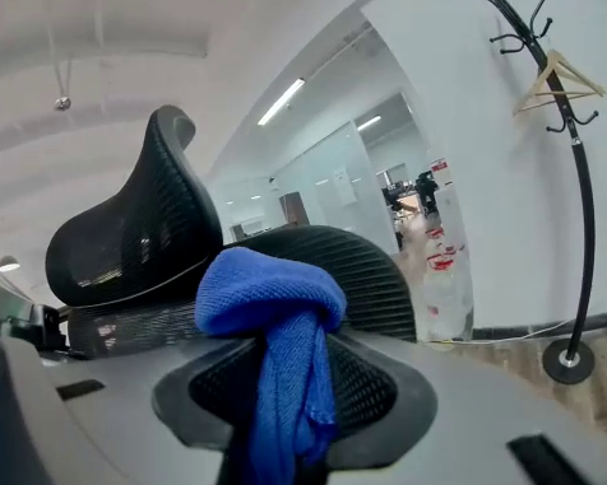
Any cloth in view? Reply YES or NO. YES.
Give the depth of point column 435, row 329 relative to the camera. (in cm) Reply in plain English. Looking through the camera, point column 435, row 329 is about 109.6 cm away.
